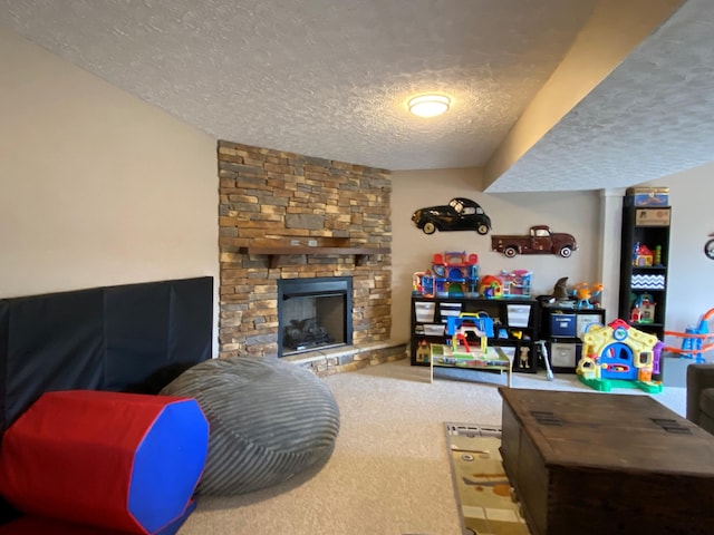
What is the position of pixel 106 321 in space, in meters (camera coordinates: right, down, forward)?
(-1.35, 0.29, 1.96)

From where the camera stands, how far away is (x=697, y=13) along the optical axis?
3.18ft

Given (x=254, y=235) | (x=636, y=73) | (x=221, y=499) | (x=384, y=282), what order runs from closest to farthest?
(x=636, y=73), (x=221, y=499), (x=254, y=235), (x=384, y=282)

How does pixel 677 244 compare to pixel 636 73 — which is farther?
pixel 677 244

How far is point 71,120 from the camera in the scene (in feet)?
6.19

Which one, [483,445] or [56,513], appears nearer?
[56,513]

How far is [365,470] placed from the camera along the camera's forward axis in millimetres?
2078

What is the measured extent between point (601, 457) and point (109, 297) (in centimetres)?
245

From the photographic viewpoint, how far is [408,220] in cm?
420

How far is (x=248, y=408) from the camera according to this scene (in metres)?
1.89

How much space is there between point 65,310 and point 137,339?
18.6 inches

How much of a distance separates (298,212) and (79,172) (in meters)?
1.86

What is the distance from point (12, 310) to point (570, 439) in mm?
2418

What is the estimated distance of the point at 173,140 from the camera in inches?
102

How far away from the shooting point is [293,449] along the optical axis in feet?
6.23

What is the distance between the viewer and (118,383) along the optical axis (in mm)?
2039

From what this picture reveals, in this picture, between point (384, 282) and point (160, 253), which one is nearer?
point (160, 253)

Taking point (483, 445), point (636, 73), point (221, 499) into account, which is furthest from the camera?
point (483, 445)

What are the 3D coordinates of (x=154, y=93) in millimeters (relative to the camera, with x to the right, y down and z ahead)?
(-1218, -1051, 2186)

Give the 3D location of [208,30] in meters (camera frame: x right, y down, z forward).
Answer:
(-0.63, -1.01, 1.54)

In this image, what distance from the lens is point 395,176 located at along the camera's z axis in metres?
4.18

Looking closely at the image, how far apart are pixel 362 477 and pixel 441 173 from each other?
3.22 m

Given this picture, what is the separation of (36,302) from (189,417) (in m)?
0.86
